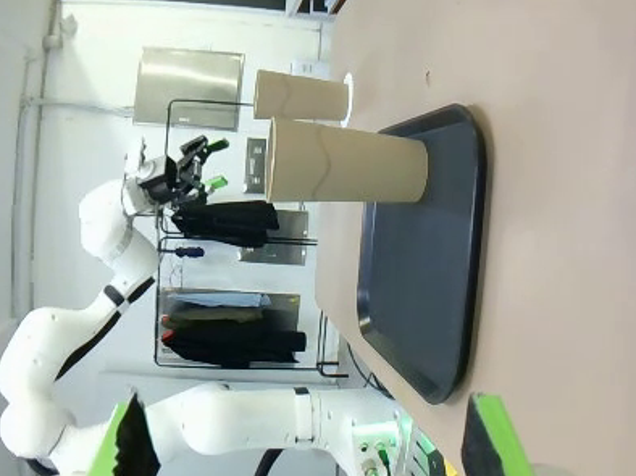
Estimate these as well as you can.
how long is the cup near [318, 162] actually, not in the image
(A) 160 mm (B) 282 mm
A
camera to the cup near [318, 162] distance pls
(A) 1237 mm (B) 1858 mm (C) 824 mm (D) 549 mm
D
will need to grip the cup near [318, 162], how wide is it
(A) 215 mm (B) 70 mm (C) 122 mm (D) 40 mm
B
